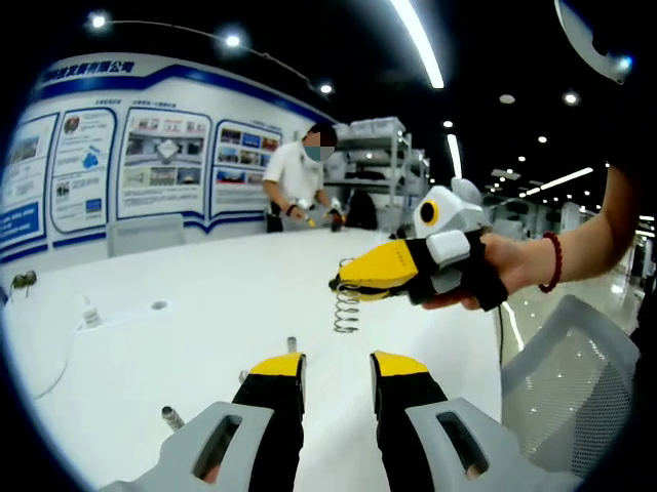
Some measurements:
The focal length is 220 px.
i need the depth for the point at column 452, row 211
Give it in cm. Tell me briefly. -> Looks like 18.6cm.
Which is at a greater distance from the camera, the point at column 165, row 149 or the point at column 410, row 269? Answer in a sentence. -> The point at column 165, row 149 is further away.
What's the distance to the point at column 498, row 372 from the camera position? Give it in cm. Answer in a sentence. -> Its depth is about 22.7cm.
Quick one: depth of the point at column 269, row 275? Give it in cm. Answer in a sentence. -> I'd estimate 61.6cm.
For this image, is the point at column 235, row 262 less than 100cm away from the camera? True or false? -> true
If I'm looking through this camera, how far away is the point at column 381, row 136? Give it in cm. Tell me briefly. -> Depth: 215.1cm.
